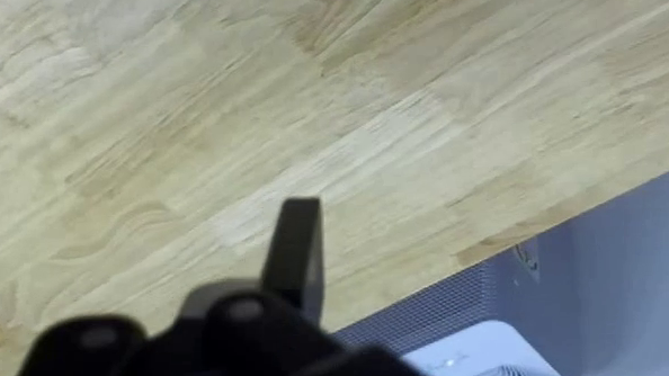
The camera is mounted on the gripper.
Input: Give the depth of the spot at pixel (363, 0) relative to the camera. Report lengths in cm.
Output: Approx. 55.2 cm.
Input: Can you estimate how far the spot at pixel (415, 75) is from the spot at pixel (600, 177) in cm?
Output: Approx. 17.0 cm.
Input: How far does the spot at pixel (600, 177) lie from the point of view of this shot in cm?
Output: Approx. 62.7 cm.
Input: What depth would a depth sensor at the camera report for the spot at pixel (518, 269) in cm?
Output: Approx. 116.4 cm.
Input: Which lies at the greater depth: the spot at pixel (180, 188) or the spot at pixel (18, 341)?
Output: The spot at pixel (18, 341).
Input: Estimate how far the spot at pixel (518, 269) lies from the spot at pixel (363, 0) in the physical scene. Report lengths in cm.
Output: Approx. 70.1 cm.
Input: how far between the spot at pixel (385, 319) and the spot at pixel (180, 188)
Report lengths in cm.
Output: Approx. 53.2 cm.
Input: I want to know how far the spot at pixel (385, 319) is from the camera. Report lengths in cm.
Output: Approx. 115.4 cm.
